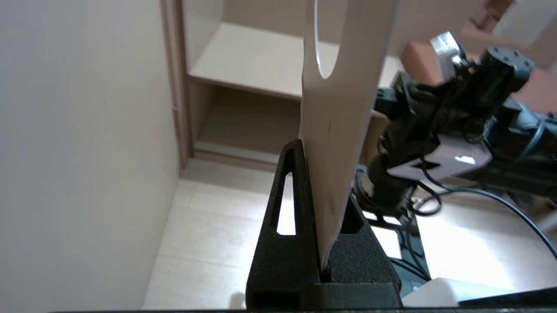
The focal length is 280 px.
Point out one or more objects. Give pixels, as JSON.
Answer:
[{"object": "sign", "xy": [343, 108]}]

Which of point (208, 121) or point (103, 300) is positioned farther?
point (208, 121)

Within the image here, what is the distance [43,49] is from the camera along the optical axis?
33.9 cm

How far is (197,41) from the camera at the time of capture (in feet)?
2.97

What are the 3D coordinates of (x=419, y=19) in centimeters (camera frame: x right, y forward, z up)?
(56.0, 111.4, 55.3)

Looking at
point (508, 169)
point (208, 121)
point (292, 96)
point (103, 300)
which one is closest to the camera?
point (508, 169)

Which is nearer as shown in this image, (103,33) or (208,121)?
(103,33)

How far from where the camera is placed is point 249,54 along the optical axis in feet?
3.52

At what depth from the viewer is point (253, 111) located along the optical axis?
137.6 centimetres

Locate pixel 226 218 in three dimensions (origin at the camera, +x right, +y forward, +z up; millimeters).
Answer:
(-192, 1039, -217)

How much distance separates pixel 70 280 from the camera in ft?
1.41

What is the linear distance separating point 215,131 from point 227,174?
20.1 centimetres

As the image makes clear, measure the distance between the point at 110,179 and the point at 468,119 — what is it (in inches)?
23.40

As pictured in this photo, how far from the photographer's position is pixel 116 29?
0.51 m

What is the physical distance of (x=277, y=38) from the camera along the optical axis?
122.6 cm

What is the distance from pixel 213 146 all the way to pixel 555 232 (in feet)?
4.83

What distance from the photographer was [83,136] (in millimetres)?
433

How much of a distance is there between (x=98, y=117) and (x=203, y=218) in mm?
613
